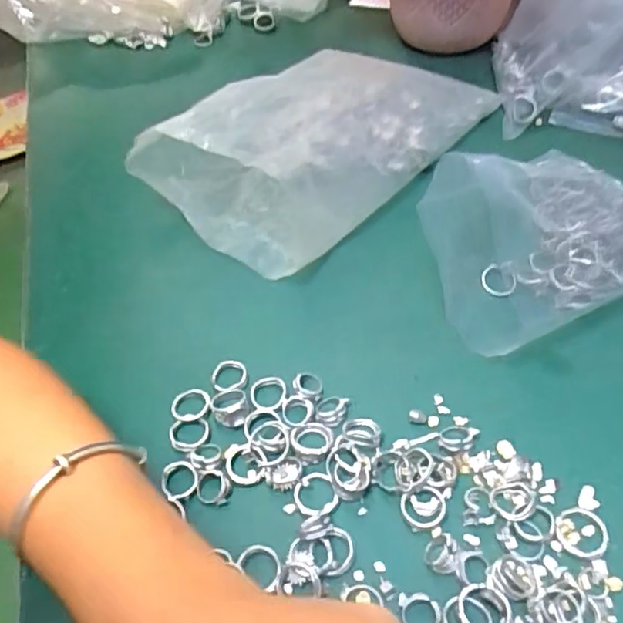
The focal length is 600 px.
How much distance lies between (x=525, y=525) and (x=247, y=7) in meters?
0.59

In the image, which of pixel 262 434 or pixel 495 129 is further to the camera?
pixel 495 129

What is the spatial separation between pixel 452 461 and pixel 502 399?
51 mm

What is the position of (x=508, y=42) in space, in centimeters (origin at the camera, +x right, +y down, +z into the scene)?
(17.9, -24.4, 54.5)

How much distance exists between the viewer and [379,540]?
0.30m

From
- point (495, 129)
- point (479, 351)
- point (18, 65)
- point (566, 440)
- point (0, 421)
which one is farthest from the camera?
point (18, 65)

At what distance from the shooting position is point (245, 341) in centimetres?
38.3

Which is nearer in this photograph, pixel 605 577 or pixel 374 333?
pixel 605 577

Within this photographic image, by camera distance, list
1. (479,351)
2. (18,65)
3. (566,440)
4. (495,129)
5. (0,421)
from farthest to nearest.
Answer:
1. (18,65)
2. (495,129)
3. (479,351)
4. (566,440)
5. (0,421)

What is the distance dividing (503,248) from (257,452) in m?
0.21

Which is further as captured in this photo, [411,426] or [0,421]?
[411,426]

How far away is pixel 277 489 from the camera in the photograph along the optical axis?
31.7cm

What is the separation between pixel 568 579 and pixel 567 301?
0.17 m

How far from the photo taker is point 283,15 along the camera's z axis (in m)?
0.65

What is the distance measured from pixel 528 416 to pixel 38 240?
0.37 meters

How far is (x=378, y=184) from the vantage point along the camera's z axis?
1.503ft

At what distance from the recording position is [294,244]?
1.422 feet

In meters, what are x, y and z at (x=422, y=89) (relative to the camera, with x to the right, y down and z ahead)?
(0.096, -0.194, 0.523)

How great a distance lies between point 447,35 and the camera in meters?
0.59

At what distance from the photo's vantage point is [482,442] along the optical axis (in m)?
0.33

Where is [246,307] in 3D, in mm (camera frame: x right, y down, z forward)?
(-44, -3, 404)

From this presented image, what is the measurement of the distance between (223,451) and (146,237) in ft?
0.63

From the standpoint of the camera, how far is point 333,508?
1.006 feet
